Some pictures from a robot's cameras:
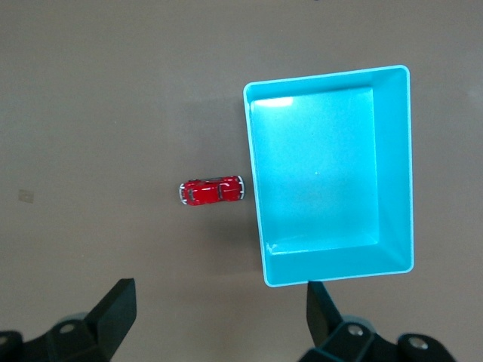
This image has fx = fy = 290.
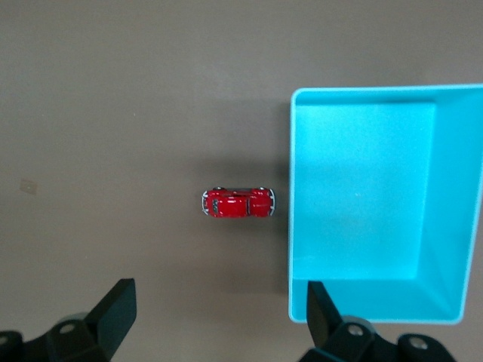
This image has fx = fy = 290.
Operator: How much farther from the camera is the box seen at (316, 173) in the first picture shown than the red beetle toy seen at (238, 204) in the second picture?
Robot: 9.5 centimeters.
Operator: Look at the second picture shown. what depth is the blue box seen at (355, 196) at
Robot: 47.1 centimeters.
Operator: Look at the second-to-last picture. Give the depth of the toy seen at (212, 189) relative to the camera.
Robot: 50.5 centimeters.
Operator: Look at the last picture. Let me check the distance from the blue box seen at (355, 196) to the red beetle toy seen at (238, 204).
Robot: 19.1 centimeters.
